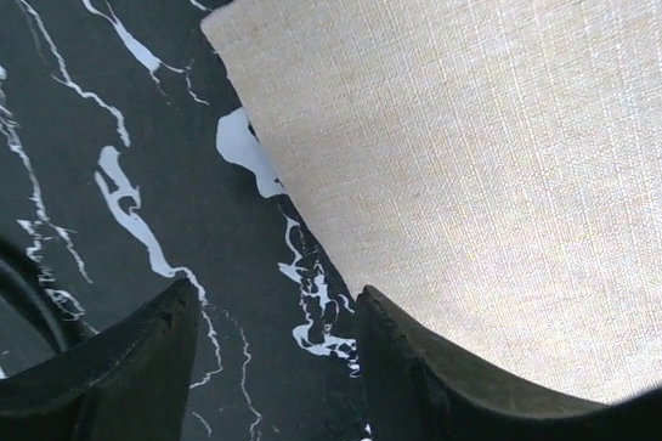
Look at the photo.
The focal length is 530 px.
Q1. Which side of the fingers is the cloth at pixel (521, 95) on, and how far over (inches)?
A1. right: 2.7 inches

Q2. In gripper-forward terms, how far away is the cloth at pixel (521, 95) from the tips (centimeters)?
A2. 3.9 centimeters

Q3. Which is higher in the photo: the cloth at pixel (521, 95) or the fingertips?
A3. the cloth at pixel (521, 95)

